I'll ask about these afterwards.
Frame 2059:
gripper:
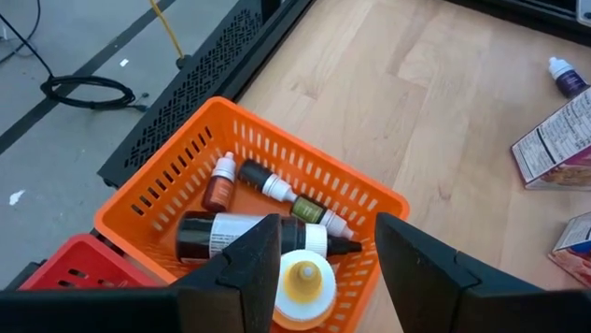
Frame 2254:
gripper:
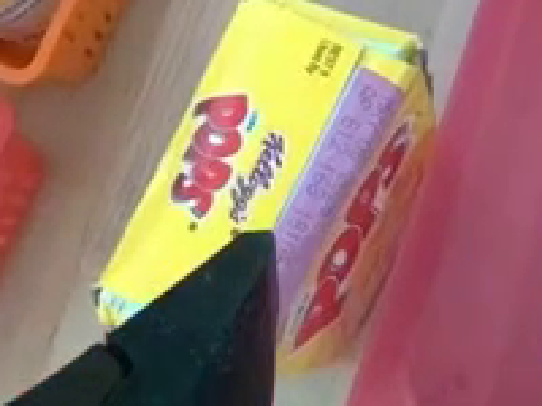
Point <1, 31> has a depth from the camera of 28 centimeters.
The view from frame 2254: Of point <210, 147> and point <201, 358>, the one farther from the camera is point <210, 147>.
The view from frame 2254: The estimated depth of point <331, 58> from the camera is 16 centimeters.
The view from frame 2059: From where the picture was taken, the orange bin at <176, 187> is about 21 centimeters away.
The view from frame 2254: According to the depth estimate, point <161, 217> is 17 centimeters from the camera.
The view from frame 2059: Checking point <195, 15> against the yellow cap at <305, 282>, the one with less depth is the yellow cap at <305, 282>.
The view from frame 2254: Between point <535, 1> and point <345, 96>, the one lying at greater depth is point <535, 1>.
